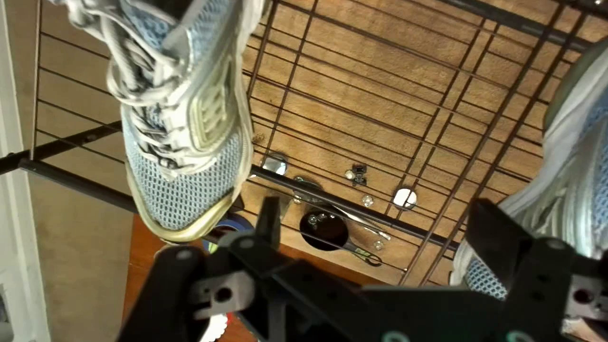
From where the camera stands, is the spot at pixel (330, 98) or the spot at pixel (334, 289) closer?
spot at pixel (334, 289)
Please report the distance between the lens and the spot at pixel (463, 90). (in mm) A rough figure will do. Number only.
532
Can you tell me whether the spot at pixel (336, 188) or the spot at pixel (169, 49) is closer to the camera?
spot at pixel (169, 49)
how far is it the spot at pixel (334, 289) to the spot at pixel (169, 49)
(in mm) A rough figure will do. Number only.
146
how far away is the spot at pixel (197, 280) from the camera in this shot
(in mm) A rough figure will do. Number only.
102
